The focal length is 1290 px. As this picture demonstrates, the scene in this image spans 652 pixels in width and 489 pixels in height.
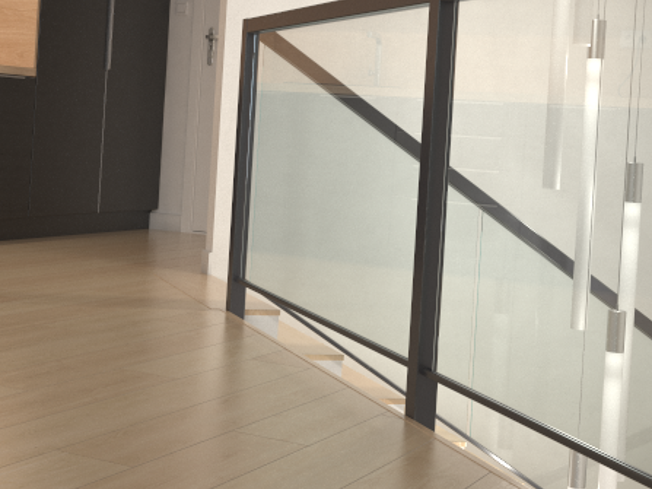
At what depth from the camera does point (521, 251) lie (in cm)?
260

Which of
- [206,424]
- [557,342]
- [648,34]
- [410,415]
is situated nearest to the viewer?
[648,34]

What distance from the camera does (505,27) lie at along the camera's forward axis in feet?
8.77

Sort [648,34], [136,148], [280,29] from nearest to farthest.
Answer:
[648,34] < [280,29] < [136,148]

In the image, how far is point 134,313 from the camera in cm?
426

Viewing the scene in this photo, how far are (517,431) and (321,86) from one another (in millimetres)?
1783

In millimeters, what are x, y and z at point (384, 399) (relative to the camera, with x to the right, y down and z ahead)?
(204, 547, 4726)

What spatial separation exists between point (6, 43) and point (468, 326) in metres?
4.10

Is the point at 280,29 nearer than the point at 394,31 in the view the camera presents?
No

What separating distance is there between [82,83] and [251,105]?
2472 millimetres

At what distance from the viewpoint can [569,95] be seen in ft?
8.00

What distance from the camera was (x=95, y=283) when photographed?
4.90m

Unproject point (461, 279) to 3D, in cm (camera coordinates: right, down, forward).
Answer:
(29, 7, 284)

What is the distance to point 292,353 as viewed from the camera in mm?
3728

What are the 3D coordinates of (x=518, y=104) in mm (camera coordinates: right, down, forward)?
(384, -282, 2619)

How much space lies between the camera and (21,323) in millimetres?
3901

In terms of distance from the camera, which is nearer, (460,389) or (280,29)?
(460,389)

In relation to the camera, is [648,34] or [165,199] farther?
[165,199]

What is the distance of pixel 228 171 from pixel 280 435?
8.99 ft

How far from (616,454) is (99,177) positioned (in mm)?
4878

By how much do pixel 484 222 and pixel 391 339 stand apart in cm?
55

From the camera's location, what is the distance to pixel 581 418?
2392 mm

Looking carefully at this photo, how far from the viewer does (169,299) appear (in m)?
4.62
